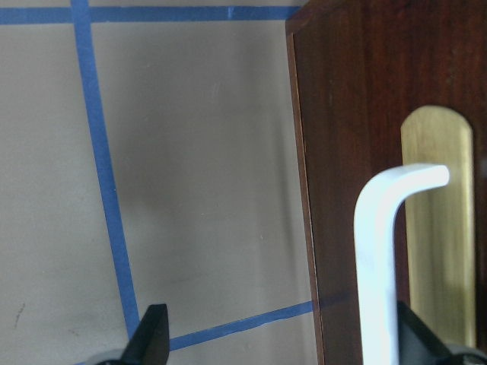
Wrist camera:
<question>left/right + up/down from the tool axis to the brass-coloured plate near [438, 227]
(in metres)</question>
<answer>For the TCP to aim directly at the brass-coloured plate near [438, 227], the required in-plane correction is 0.067m right and 0.041m up.</answer>
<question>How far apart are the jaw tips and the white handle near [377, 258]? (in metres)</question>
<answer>The straight-line distance between the gripper tips and the white handle near [377, 258] is 0.054m.</answer>
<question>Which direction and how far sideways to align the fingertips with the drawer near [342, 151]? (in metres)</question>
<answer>The arm's lateral step to align the jaws with the drawer near [342, 151] is 0.048m right.</answer>
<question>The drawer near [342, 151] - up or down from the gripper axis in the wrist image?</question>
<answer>In the gripper's camera frame, the direction toward the drawer near [342, 151] is up.</answer>
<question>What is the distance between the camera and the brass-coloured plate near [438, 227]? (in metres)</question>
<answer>From where the picture was taken, the brass-coloured plate near [438, 227] is about 0.145m away.</answer>
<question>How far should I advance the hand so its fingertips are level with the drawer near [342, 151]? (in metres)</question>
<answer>Counting only the direction the gripper points, the drawer near [342, 151] is ahead of the jaw tips by 0.070m.</answer>
